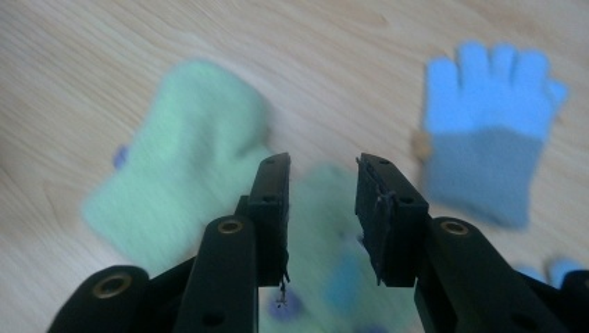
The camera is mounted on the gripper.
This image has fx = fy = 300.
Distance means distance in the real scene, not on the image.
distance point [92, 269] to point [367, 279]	5.7 inches.
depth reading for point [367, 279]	6.1 inches.
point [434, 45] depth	8.4 inches.
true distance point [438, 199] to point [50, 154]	8.9 inches.
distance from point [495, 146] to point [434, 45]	3.4 inches.
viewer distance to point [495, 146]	6.9 inches.
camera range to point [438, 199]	6.4 inches.
